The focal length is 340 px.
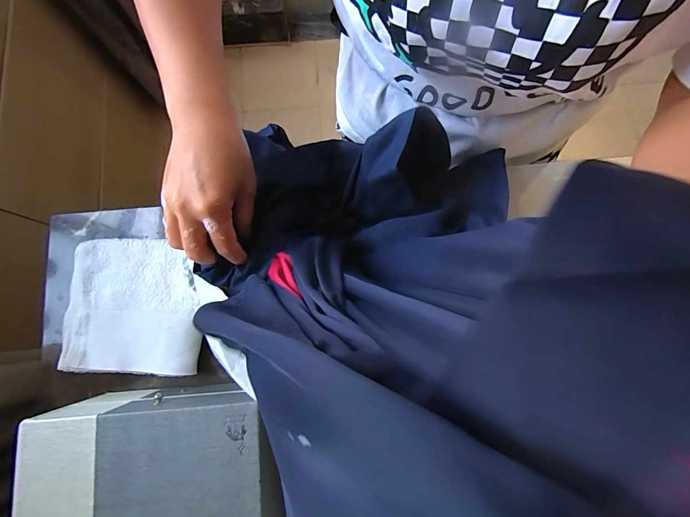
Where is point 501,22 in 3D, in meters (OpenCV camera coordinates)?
(0.087, -0.131, 0.188)

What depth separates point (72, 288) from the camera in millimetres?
499

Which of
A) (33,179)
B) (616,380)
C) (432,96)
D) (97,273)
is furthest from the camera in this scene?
(33,179)

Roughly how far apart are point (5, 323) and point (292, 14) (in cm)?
133.7

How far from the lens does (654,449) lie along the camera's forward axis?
0.060 metres

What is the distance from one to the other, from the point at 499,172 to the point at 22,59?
1.010 meters

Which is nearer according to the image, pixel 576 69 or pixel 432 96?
pixel 576 69

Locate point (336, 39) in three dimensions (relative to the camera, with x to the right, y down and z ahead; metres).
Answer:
(-0.034, -0.876, 1.362)

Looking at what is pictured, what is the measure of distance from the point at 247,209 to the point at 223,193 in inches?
1.80

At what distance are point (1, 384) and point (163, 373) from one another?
0.305 m

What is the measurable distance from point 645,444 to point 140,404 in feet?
1.526

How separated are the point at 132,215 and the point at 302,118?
863 millimetres

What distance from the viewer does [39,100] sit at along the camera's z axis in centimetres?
78.3

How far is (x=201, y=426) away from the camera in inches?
14.10

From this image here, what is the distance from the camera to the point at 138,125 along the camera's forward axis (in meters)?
1.150

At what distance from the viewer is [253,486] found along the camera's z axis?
347mm

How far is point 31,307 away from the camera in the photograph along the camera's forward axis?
30.72 inches

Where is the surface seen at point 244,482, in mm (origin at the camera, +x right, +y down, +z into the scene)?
(-102, 230, 348)

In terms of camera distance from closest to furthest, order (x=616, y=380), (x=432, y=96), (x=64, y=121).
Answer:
(x=616, y=380), (x=432, y=96), (x=64, y=121)

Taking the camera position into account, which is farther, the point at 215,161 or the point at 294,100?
the point at 294,100

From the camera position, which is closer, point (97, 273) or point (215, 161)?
point (215, 161)

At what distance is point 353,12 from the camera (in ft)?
0.812

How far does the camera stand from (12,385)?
544mm
